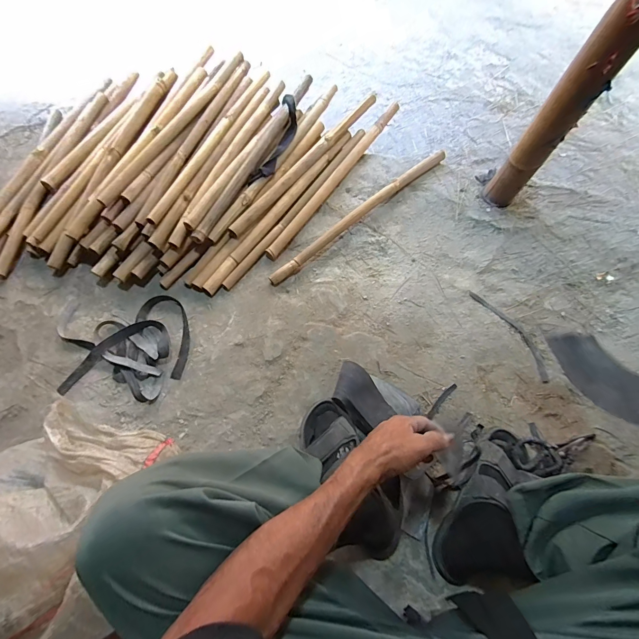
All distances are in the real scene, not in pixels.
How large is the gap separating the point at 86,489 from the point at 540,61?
2822 mm

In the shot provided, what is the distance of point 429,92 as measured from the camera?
1.758 metres

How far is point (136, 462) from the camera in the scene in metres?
0.613

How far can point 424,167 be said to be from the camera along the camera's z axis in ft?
3.312

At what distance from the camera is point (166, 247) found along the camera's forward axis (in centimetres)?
85.0

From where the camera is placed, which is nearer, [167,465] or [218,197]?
[167,465]

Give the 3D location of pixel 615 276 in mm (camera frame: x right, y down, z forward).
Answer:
(795, -115, 902)

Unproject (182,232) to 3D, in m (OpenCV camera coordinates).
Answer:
(-0.346, -0.220, 0.846)

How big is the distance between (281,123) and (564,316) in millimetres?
957

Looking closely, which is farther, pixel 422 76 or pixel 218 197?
pixel 422 76

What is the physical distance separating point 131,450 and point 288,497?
1.307ft

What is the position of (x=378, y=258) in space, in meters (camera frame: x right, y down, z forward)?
(0.164, -0.170, 0.928)

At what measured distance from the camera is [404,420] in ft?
1.500

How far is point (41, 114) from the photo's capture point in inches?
45.38

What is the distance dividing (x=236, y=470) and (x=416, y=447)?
0.224m

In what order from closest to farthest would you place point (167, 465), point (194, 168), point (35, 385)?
point (167, 465) < point (35, 385) < point (194, 168)

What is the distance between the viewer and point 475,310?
0.858 meters

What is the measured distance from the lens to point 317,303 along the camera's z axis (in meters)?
0.851

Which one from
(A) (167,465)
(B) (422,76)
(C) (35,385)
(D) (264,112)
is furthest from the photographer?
(B) (422,76)

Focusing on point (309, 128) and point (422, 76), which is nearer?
point (309, 128)

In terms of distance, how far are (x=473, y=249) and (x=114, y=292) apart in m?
0.982

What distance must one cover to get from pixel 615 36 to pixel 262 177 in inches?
29.95

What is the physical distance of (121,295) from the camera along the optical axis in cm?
88.7
